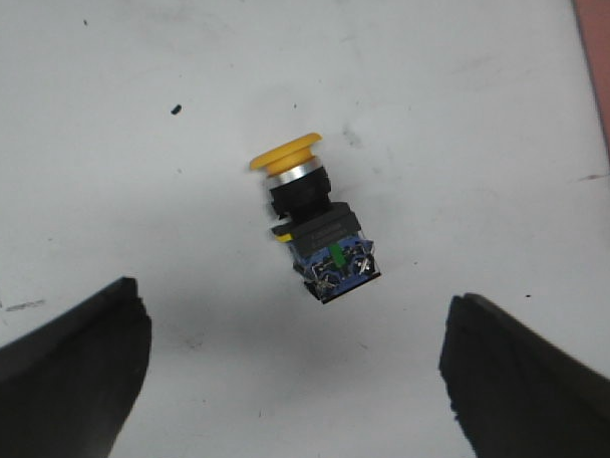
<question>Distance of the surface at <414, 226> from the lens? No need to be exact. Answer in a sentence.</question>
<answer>It's roughly 27 centimeters from the lens.</answer>
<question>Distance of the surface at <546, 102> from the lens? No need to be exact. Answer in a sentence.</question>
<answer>It's roughly 28 centimeters from the lens.</answer>
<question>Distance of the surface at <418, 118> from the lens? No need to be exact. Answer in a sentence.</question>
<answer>It's roughly 27 centimeters from the lens.</answer>
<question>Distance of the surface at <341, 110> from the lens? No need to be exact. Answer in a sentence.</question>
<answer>It's roughly 26 centimeters from the lens.</answer>
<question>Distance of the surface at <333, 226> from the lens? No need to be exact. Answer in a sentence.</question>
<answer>It's roughly 23 centimeters from the lens.</answer>
